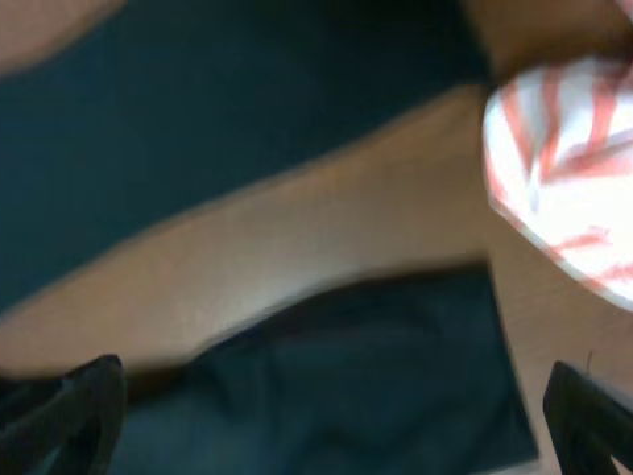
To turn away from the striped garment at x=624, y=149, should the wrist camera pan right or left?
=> Left
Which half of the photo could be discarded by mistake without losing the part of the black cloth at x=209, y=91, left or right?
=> Right
